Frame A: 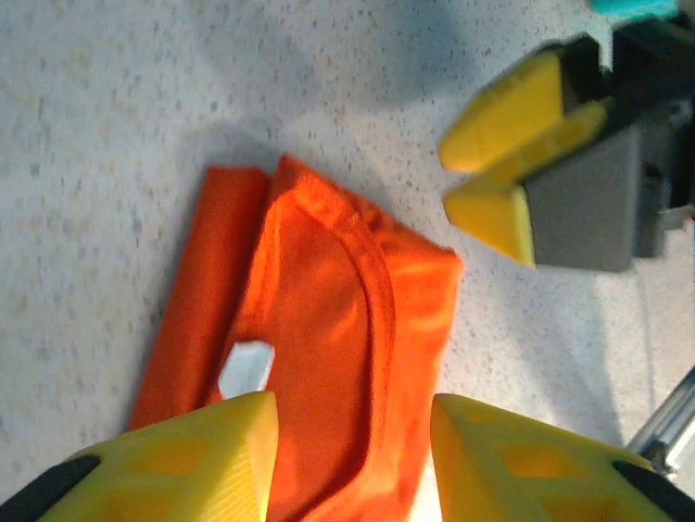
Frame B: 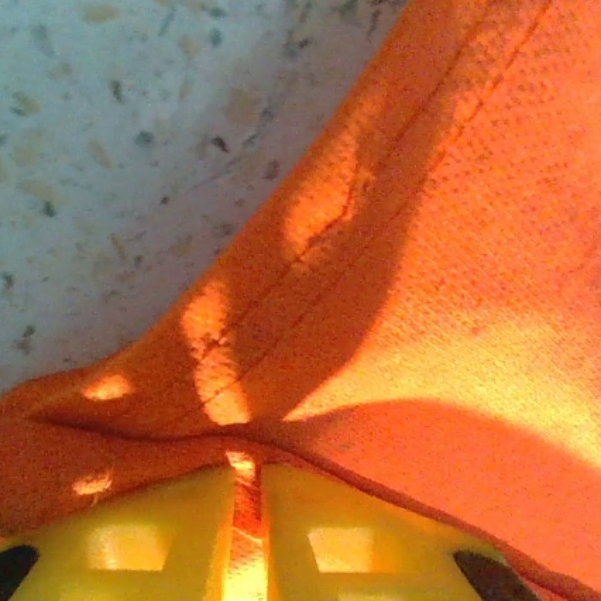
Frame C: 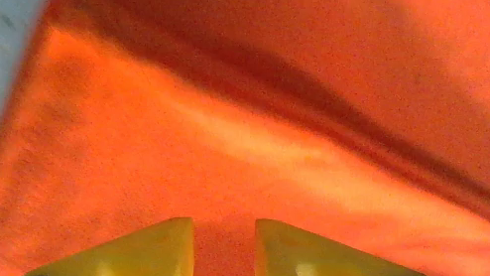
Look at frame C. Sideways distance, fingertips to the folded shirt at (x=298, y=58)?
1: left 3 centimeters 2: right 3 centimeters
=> 2
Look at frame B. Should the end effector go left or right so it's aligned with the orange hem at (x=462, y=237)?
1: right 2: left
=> 1
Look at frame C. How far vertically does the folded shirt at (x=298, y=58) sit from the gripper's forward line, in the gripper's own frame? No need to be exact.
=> up 2 centimeters
